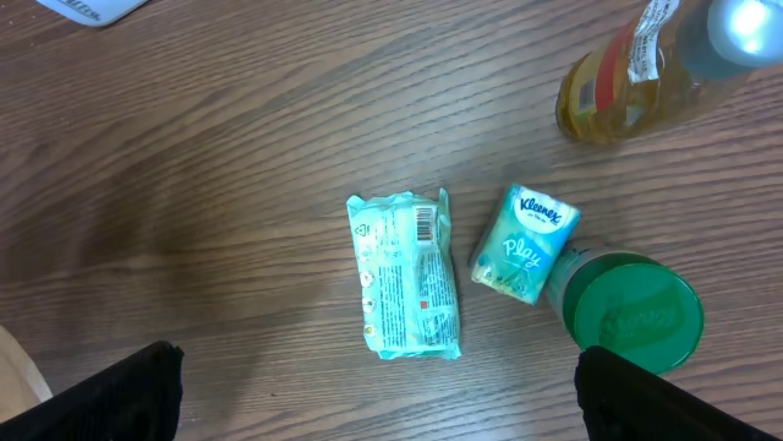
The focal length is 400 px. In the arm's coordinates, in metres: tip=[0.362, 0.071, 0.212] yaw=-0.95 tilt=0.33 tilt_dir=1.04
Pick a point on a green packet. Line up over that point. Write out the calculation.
Green packet: pixel (400, 222)
Going straight down, the gripper lands at: (427, 233)
Gap right in the picture: about -0.020 m
Gap up in the picture: about 0.007 m
Picture right, in the arm's axes = (cos(yaw), sin(yaw)) = (cos(-0.95), sin(-0.95)) = (0.582, -0.813)
Picture up, in the arm's axes = (-sin(yaw), cos(yaw)) = (0.813, 0.582)
Move = gap right * picture right + gap up * picture up = -0.020 * (0.582, -0.813) + 0.007 * (0.813, 0.582) = (-0.006, 0.020) m
New position = tip + move = (0.362, 0.071) + (-0.006, 0.020) = (0.356, 0.091) m
Length of the move = sqrt((-0.006)^2 + 0.020^2) = 0.021 m
Lined up to begin with (within 0.02 m)? 0.021 >= 0.02, so no
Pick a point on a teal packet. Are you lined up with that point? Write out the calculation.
Teal packet: pixel (534, 221)
Going straight down, the gripper lands at: (427, 233)
Gap right in the picture: about 0.072 m
Gap up in the picture: about 0.011 m
Picture right, in the arm's axes = (cos(yaw), sin(yaw)) = (cos(-0.95), sin(-0.95)) = (0.582, -0.813)
Picture up, in the arm's axes = (-sin(yaw), cos(yaw)) = (0.813, 0.582)
Move = gap right * picture right + gap up * picture up = 0.072 * (0.582, -0.813) + 0.011 * (0.813, 0.582) = (0.051, -0.052) m
New position = tip + move = (0.362, 0.071) + (0.051, -0.052) = (0.413, 0.019) m
Length of the move = sqrt(0.051^2 + (-0.052)^2) = 0.073 m
Lined up (within 0.02 m)? 0.073 >= 0.02, so no
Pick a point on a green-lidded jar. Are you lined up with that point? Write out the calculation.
Green-lidded jar: pixel (627, 305)
Going straight down, the gripper lands at: (427, 233)
Gap right in the picture: about 0.112 m
Gap up in the picture: about -0.027 m
Picture right, in the arm's axes = (cos(yaw), sin(yaw)) = (cos(-0.95), sin(-0.95)) = (0.582, -0.813)
Picture up, in the arm's axes = (-sin(yaw), cos(yaw)) = (0.813, 0.582)
Move = gap right * picture right + gap up * picture up = 0.112 * (0.582, -0.813) + (-0.027) * (0.813, 0.582) = (0.043, -0.107) m
New position = tip + move = (0.362, 0.071) + (0.043, -0.107) = (0.405, -0.036) m
Length of the move = sqrt(0.043^2 + (-0.107)^2) = 0.115 m
Lined up (within 0.02 m)? 0.115 >= 0.02, so no
